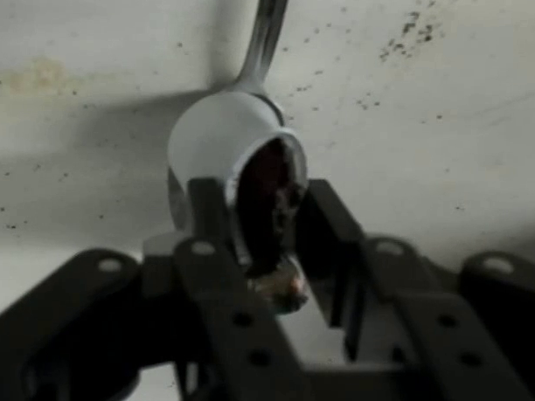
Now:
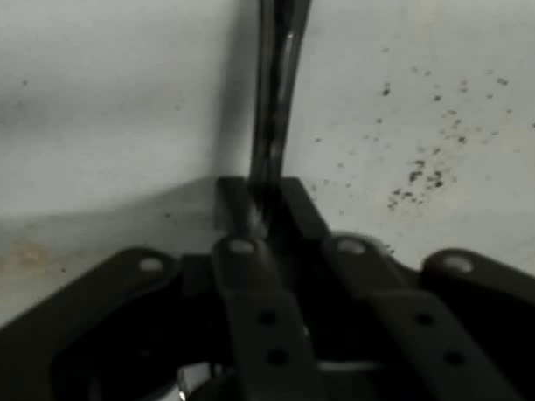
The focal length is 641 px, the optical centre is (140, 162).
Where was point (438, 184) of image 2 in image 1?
[427, 38]
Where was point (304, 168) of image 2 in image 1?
[310, 8]
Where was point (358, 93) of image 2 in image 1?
out of view
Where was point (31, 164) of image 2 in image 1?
out of view
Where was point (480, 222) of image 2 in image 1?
[458, 81]
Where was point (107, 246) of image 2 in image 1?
[120, 72]
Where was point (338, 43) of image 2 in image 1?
out of view
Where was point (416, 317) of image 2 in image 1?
on the gripper
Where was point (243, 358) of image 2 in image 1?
on the gripper
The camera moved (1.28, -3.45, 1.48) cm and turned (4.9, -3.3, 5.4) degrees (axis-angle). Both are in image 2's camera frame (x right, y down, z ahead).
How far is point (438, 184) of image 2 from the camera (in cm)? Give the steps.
Match in image 1: (427, 38)
Lens distortion: small
Without the rotation = (427, 38) rotated by (-4.9, 3.3, -5.4) degrees = (457, 63)
Parallax in y = 63 - 184 = -121 px
Pixels from centre = 63 - 162 = -99 px
Depth = (focal length * move down - pixels from centre * move ahead) / parallax = (641 * (-3.45) - (-99) * 1.48) / (-121) = (-2211.45 - (-146.52)) / (-121) = -2064.93 / (-121) = 17.1 cm
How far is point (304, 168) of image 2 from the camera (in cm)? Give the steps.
Match in image 1: (310, 8)
Lens distortion: small
Without the rotation = (310, 8) rotated by (-4.9, 3.3, -5.4) degrees = (334, 46)
Parallax in y = 46 - 168 = -122 px
Pixels from centre = 46 - 162 = -116 px
Depth = (focal length * move down - pixels from centre * move ahead) / parallax = (641 * (-3.45) - (-116) * 1.48) / (-122) = (-2211.45 - (-171.68)) / (-122) = -2039.77 / (-122) = 16.7 cm
